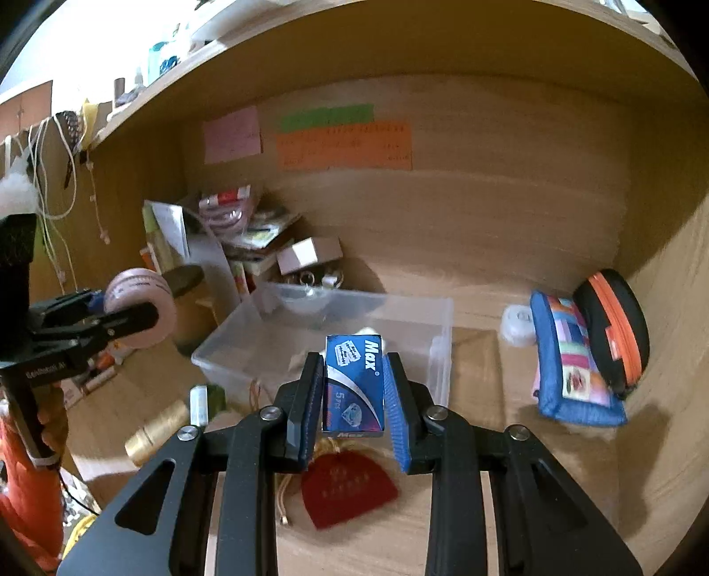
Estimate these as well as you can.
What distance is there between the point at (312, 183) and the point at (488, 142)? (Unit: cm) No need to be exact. Roughly 25 centimetres.
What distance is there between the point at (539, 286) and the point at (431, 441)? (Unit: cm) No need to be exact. Roughly 36 centimetres.
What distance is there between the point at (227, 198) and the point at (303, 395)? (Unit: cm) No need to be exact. Roughly 39 centimetres.
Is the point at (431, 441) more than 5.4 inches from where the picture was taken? No.
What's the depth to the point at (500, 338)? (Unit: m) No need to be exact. Estimated at 0.34 metres.
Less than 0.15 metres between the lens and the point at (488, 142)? No.
